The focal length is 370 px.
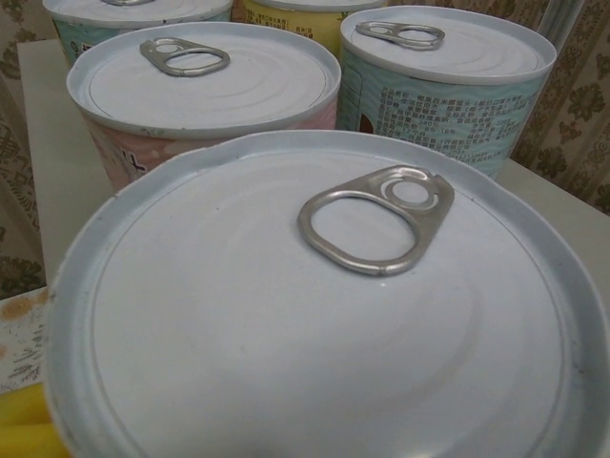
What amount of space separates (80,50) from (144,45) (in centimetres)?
4.4

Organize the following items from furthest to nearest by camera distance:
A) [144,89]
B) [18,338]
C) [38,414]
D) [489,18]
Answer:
[18,338], [489,18], [144,89], [38,414]

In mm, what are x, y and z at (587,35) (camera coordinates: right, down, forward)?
(517, -358, 681)

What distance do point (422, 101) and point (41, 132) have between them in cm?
18.9

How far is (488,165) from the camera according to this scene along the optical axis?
0.13 metres

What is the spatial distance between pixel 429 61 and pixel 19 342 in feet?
1.92

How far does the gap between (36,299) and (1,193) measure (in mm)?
162

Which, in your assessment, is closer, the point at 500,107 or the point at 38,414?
the point at 38,414

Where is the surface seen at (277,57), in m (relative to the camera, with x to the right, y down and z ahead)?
(-0.010, -0.054, 0.116)

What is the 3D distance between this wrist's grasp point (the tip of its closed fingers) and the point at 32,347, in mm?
535

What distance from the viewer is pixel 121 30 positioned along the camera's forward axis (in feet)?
0.44

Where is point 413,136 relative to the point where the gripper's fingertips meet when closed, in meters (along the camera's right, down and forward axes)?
(0.033, -0.065, 0.030)

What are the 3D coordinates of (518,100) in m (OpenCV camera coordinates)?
(0.067, -0.041, 0.117)

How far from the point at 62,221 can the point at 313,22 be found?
0.13 metres

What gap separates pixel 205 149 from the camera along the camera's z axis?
0.08m

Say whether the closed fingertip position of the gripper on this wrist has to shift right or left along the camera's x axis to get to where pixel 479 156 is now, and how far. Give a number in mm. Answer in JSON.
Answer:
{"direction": "right", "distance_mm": 58}

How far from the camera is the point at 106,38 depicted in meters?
0.14

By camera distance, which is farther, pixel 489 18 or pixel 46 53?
pixel 46 53

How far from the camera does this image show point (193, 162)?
8.2 centimetres

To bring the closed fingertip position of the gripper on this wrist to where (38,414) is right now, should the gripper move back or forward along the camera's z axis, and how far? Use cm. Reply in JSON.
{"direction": "back", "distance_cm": 2.3}

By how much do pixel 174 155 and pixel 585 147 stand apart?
89.1 centimetres

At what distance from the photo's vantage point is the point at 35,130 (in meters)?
0.19

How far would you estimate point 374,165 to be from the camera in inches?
3.09

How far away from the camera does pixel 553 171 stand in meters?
0.81

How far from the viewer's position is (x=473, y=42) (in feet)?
0.45

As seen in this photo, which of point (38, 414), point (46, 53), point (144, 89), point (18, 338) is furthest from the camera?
point (18, 338)

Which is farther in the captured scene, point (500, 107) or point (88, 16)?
point (88, 16)
